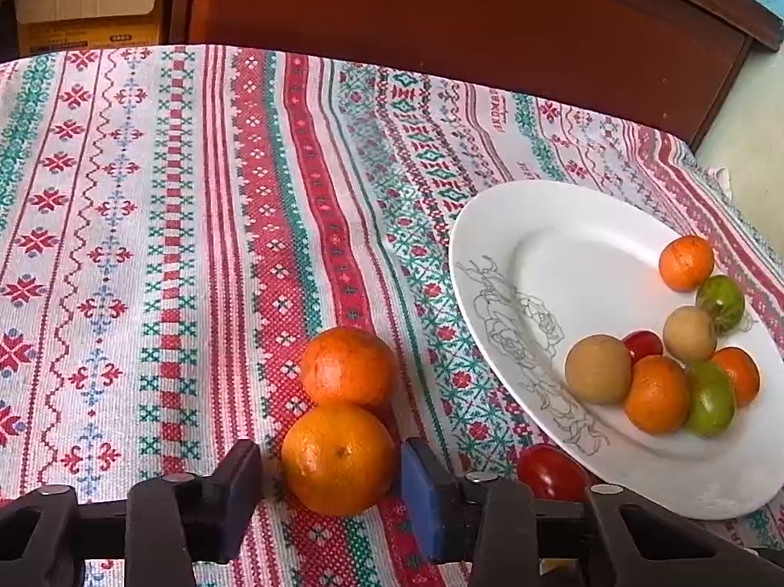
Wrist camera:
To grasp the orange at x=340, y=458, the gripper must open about 1.3 in.
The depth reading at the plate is 10.5 in.
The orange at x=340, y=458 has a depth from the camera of 6.0 in.
